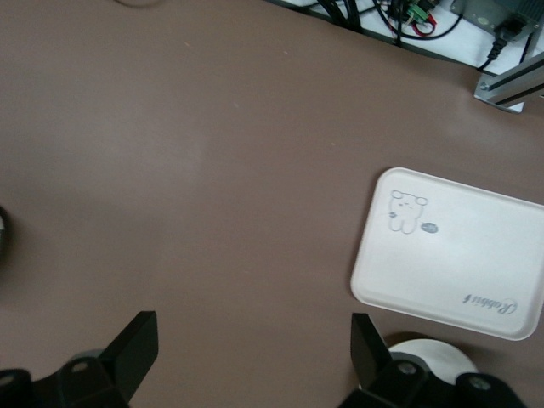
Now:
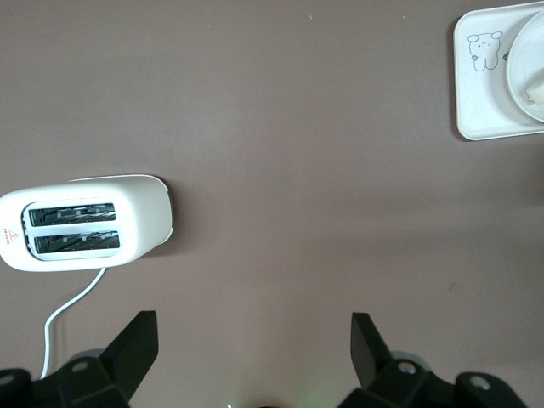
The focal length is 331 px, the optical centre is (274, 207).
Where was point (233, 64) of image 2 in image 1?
[134, 118]
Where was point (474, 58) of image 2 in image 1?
[392, 215]
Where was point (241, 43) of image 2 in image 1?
[151, 101]
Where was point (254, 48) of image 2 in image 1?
[163, 112]
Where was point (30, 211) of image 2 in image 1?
out of view
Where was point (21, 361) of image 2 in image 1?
out of view
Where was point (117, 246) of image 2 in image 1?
out of view
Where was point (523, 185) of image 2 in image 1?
hidden
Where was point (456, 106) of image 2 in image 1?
[357, 258]
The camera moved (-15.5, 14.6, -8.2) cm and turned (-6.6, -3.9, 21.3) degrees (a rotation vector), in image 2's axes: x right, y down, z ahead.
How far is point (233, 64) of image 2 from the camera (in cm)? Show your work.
Same point in image 1: (134, 118)
Lens distortion: small
Without the rotation = (134, 118) rotated by (6.6, 3.9, -21.3) degrees = (126, 134)
Parallax in x = 126 - 233 = -107 px
Pixels from centre = 126 - 274 = -148 px
Depth = (focal length · move right - pixels from centre · move ahead) / parallax = (331 · (-15.5) - (-148) · (-8.2)) / (-107) = (-5130.5 - 1213.6) / (-107) = -6344.1 / (-107) = 59.3 cm
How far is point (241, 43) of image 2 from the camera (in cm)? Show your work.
Same point in image 1: (151, 101)
Lens distortion: small
Without the rotation = (151, 101) rotated by (6.6, 3.9, -21.3) degrees = (135, 111)
Parallax in x = 135 - 241 = -106 px
Pixels from centre = 135 - 274 = -139 px
Depth = (focal length · move right - pixels from centre · move ahead) / parallax = (331 · (-15.5) - (-139) · (-8.2)) / (-106) = (-5130.5 - 1139.8) / (-106) = -6270.3 / (-106) = 59.2 cm
